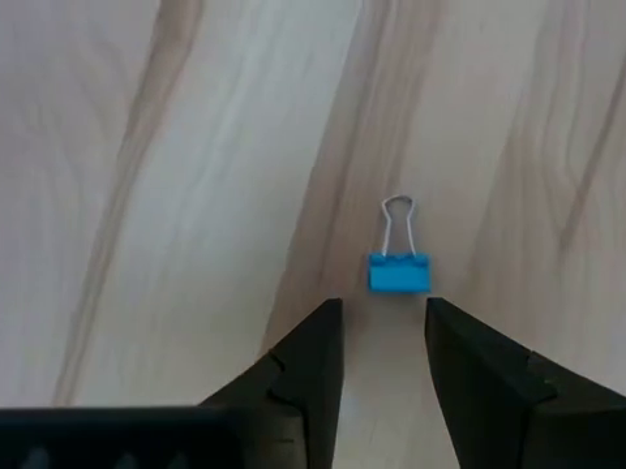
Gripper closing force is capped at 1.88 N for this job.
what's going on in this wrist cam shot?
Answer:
A black two-finger gripper is over a light wood-grain surface with a small blue binder clip lying just beyond its fingertips.
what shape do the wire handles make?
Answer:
They form a narrow loop that is rounded at the top and widens toward the bottom.
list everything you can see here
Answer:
A binder clip, a wood-grain surface and the black gripper fingers.
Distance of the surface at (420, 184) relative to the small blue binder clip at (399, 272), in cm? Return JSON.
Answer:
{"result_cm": 2.4}
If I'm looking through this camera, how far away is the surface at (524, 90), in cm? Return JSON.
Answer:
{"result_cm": 10.8}
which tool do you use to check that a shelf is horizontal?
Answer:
a spirit level
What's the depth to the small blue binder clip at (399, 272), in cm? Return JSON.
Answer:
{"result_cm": 10.6}
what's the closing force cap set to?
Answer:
The closing force is capped at 1.88 N.
